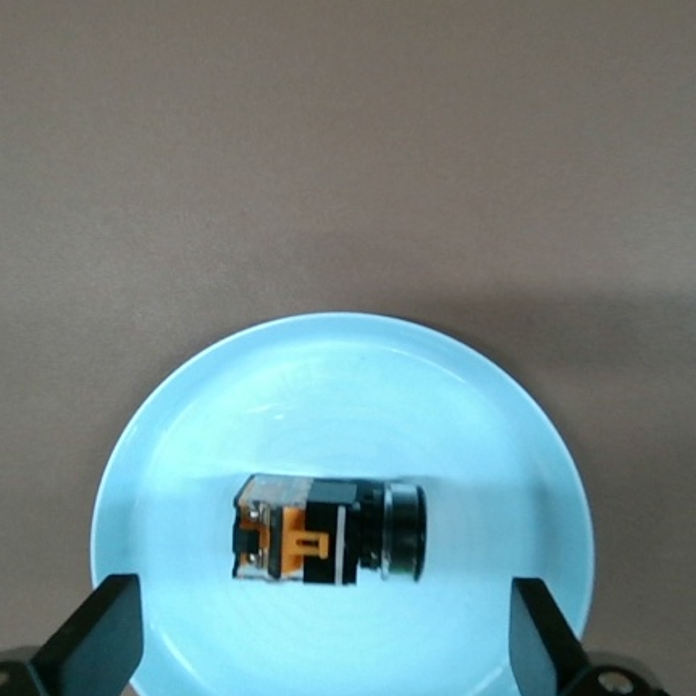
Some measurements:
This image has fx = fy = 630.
Q1. Tool tip moves 5 centimetres along its heading. Still short of the light blue plate @ (368, 667) afterwards?
a. No b. Yes
A1. b. Yes

Q2. how far is the light blue plate @ (368, 667) off the gripper line vertically in the hand cam
a. down: 6.2 centimetres b. up: 6.2 centimetres
A2. a. down: 6.2 centimetres

Q3. How far do I shift left or right to line up with the light blue plate @ (368, 667)?
A3. right: 1.2 centimetres

